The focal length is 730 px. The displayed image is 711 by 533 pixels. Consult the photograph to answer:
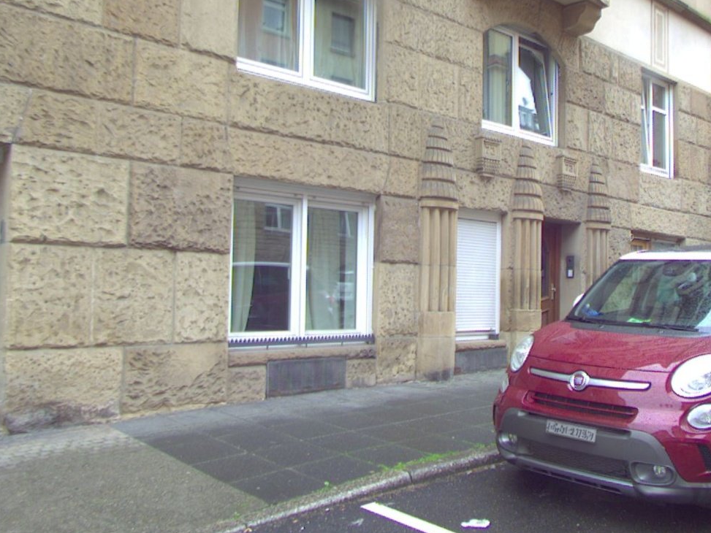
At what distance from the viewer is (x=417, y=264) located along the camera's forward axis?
349 inches

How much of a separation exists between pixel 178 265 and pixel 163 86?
1603 mm

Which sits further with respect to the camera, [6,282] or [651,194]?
[651,194]

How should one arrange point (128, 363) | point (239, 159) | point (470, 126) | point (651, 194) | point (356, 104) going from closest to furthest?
1. point (128, 363)
2. point (239, 159)
3. point (356, 104)
4. point (470, 126)
5. point (651, 194)

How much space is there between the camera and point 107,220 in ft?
20.8

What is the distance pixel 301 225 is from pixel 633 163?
706 centimetres

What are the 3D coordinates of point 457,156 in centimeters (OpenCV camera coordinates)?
(133, -137, 940)

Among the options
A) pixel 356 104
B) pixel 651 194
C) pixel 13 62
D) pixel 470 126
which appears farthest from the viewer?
pixel 651 194

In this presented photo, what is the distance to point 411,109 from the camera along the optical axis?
8.80 m

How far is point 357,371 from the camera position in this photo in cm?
825

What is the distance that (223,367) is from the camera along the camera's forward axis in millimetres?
7129

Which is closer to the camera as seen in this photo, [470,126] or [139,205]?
[139,205]

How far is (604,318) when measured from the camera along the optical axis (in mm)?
5117

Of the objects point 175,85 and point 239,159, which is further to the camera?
point 239,159

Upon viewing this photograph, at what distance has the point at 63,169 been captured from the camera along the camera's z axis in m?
6.09

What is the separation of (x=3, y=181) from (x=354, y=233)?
4100 millimetres

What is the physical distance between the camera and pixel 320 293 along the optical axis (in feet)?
28.7

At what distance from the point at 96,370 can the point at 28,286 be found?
907 millimetres

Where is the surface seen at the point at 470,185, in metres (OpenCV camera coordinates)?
(1.50, -1.02, 9.52)

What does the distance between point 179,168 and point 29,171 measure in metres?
1.37

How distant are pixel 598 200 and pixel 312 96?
5665 millimetres

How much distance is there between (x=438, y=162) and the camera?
8969 mm

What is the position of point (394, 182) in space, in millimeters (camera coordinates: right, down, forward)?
(469, -957, 8610)
